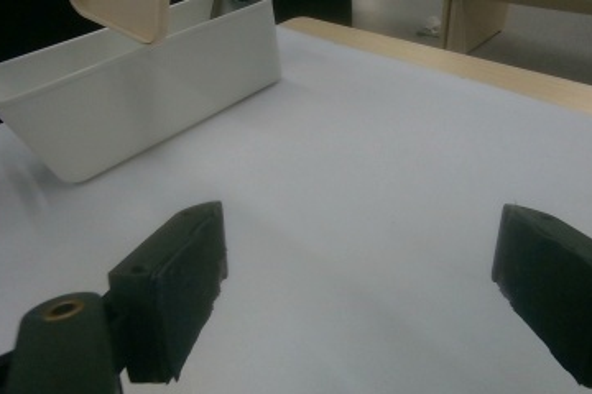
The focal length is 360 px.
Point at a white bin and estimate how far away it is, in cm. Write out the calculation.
Pixel: (102, 94)
Opposite edges: (13, 131), (275, 44)
Span in pixels = √((275 − 13)² + (131 − 44)²) = 276 px
Actual span ≈ 25.4 cm
Depth = focal length × actual span / span in pixels = 360 × 25.4 / 276 = 33.1 cm
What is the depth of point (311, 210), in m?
0.278
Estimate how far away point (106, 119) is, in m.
0.318
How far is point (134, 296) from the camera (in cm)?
6.5
